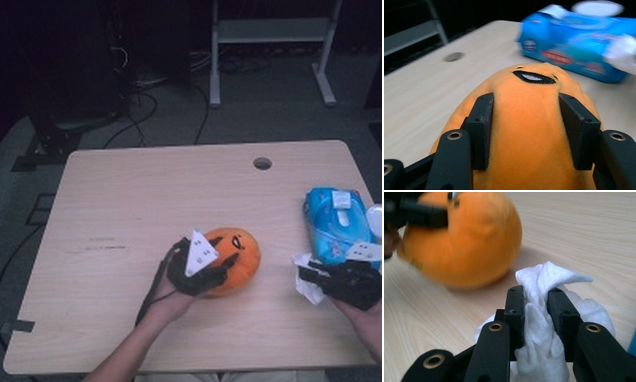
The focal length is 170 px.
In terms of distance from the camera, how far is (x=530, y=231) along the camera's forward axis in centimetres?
31.5

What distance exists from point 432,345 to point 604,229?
0.965 feet

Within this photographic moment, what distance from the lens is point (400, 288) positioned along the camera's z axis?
29.8cm

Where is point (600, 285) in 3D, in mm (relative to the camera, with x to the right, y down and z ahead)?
(107, -2, 195)

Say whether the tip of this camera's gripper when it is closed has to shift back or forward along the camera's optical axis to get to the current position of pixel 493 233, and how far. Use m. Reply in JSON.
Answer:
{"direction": "forward", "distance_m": 0.062}

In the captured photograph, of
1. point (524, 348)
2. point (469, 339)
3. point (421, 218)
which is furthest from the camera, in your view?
point (469, 339)

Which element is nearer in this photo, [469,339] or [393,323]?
[469,339]

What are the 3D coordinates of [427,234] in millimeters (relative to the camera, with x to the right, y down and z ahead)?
(-84, -54, 178)

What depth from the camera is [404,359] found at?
0.650ft

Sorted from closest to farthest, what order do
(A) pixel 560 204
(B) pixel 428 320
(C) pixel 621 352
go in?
(C) pixel 621 352 < (B) pixel 428 320 < (A) pixel 560 204

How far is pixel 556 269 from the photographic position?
11.0cm

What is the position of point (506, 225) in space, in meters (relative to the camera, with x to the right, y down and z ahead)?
(-0.003, -0.063, 0.178)

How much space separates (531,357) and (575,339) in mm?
20

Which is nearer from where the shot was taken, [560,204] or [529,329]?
[529,329]

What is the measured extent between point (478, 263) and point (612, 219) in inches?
9.55

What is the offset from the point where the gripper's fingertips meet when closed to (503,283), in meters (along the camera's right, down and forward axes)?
(-0.022, -0.011, 0.129)

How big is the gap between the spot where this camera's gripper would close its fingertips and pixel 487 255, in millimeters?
86

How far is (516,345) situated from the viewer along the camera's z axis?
0.076 metres

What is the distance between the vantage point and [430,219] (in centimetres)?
16.3

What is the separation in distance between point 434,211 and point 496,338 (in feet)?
0.475

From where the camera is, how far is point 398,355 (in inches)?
8.05

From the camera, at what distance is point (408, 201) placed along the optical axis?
0.156 metres

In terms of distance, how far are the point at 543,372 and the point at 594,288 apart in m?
0.154

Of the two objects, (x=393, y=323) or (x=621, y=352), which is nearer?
(x=621, y=352)

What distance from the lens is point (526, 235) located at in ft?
1.012

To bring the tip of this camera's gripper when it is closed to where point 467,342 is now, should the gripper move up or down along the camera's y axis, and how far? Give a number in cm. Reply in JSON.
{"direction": "down", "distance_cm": 5.4}

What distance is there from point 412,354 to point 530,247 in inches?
8.72
